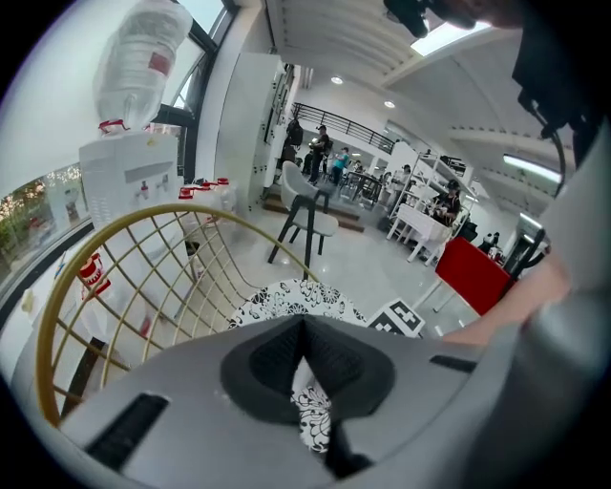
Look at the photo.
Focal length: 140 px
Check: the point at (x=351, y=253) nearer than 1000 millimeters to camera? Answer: nope
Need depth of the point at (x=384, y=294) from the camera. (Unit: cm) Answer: about 126.7 centimeters
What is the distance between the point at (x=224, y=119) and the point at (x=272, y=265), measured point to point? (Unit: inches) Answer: about 57.9 inches
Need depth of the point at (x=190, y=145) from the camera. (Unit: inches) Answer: about 42.6 inches
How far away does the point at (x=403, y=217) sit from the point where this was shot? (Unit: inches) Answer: about 89.9 inches
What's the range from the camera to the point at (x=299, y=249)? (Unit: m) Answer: about 1.512 meters
